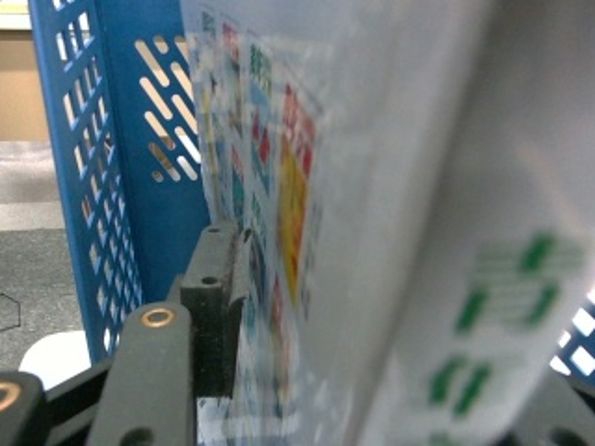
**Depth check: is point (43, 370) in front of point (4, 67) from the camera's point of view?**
Yes

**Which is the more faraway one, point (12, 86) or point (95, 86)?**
Point (12, 86)

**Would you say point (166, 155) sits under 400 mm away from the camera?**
Yes

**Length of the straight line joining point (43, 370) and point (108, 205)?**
184 mm

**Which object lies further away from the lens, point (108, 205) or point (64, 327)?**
Point (64, 327)

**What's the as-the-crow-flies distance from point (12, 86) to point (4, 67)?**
57 mm

